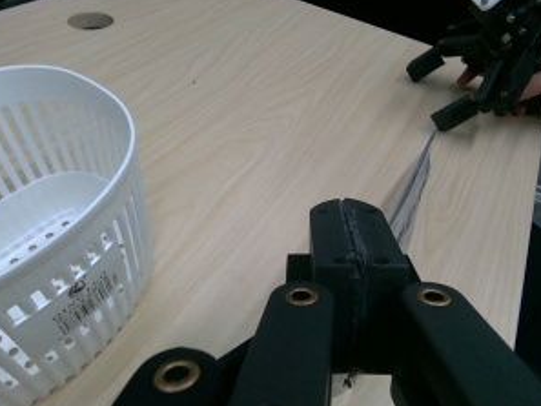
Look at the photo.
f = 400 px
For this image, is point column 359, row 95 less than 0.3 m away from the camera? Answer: no
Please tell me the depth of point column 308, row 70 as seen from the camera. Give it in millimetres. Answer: around 451 mm
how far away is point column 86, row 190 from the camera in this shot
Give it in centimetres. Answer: around 27.1 cm
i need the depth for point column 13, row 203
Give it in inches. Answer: around 9.9 in
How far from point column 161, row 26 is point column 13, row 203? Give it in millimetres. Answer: around 323 mm
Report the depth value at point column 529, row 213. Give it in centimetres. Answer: around 31.8 cm
